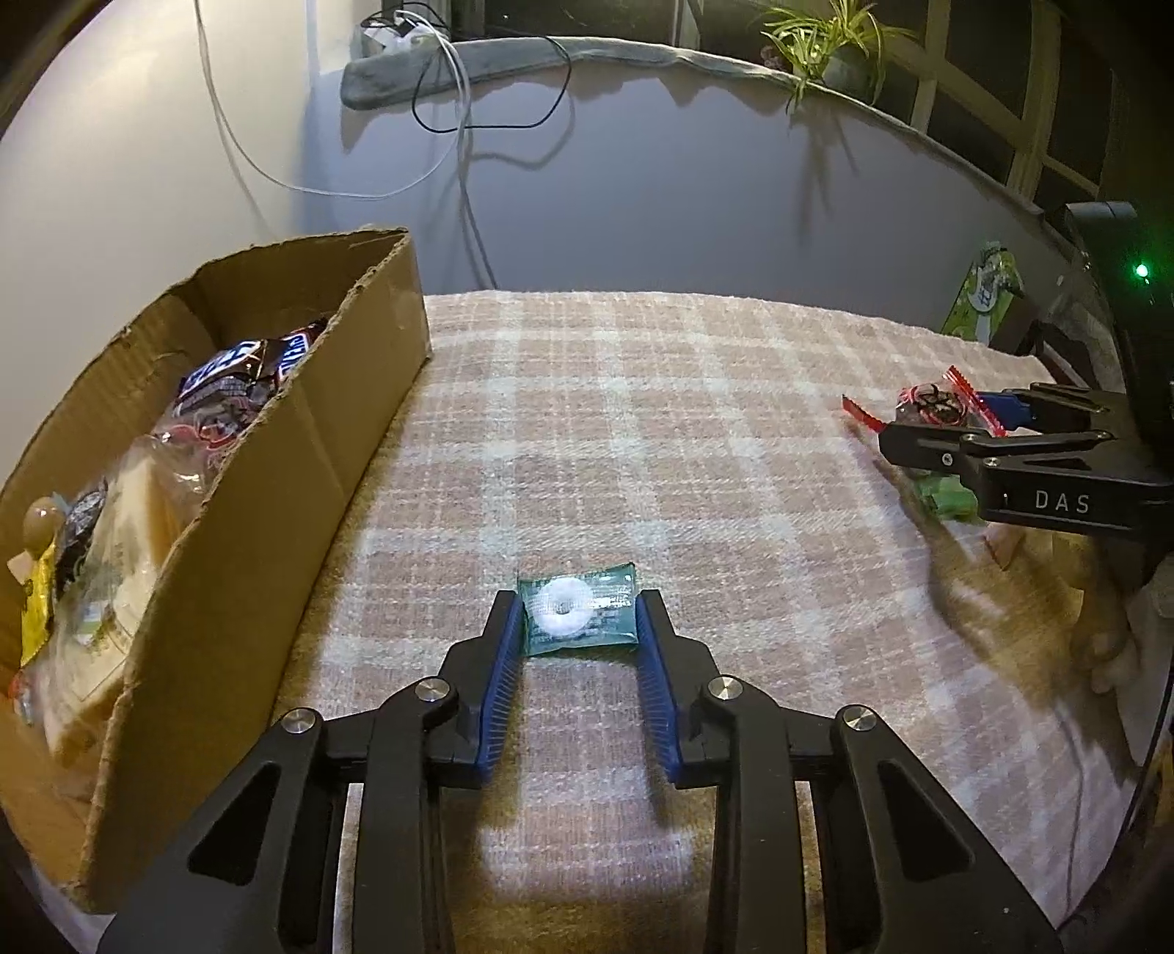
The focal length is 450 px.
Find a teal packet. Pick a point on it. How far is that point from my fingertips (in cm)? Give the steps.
Where the fingertips would meet: at (577, 603), depth ≈ 13.1 cm
Teal packet: at (588, 607), depth ≈ 12.2 cm
Ahead = object depth − fingertip depth = 12.2 − 13.1 = -0.9 cm
Right of the fingertips ≈ 0.3 cm
Down from the fingertips ≈ -0.1 cm
Total distance = √(ahead² + right² + down²) = √((-0.9)² + 0.3² + (-0.1)²) = 1.0 cm
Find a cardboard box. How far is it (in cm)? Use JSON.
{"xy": [254, 293], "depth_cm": 18.4}
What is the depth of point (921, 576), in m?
0.137
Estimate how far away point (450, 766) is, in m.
0.063
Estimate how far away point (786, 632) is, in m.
0.125
